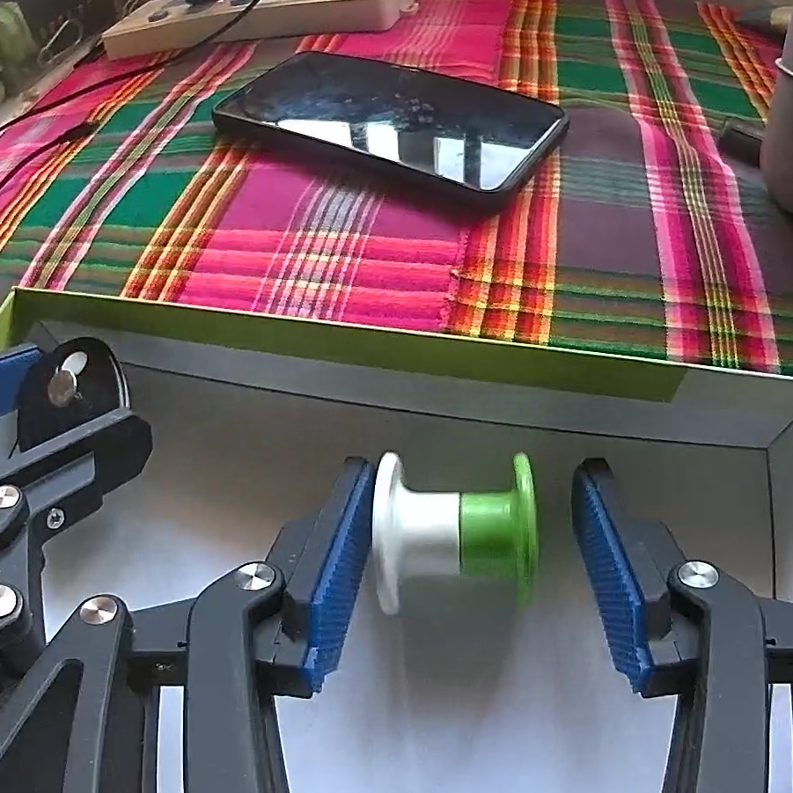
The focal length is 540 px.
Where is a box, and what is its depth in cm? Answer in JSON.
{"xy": [475, 745], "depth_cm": 9.4}
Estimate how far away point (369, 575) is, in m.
0.118
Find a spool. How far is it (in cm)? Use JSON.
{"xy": [422, 534], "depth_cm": 10.2}
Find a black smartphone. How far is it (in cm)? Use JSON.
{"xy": [461, 141], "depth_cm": 20.4}
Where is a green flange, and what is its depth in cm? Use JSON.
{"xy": [495, 522], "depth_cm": 10.3}
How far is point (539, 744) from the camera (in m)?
0.094
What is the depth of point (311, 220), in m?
0.191
